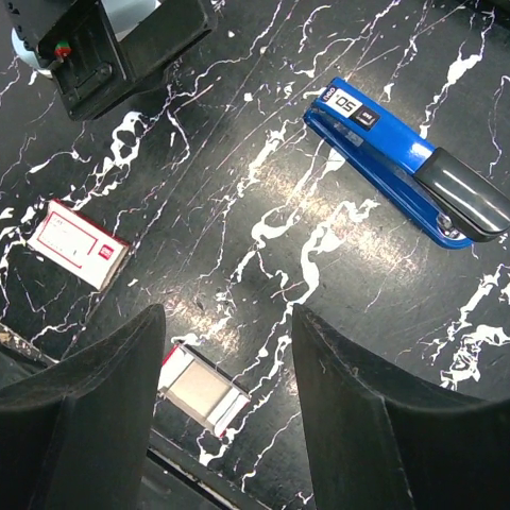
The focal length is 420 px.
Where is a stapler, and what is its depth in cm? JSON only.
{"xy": [451, 202], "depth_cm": 25.0}
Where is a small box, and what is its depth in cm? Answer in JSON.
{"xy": [80, 247], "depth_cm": 31.5}
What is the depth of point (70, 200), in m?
0.326
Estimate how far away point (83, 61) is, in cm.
21.7
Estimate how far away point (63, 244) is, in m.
0.316
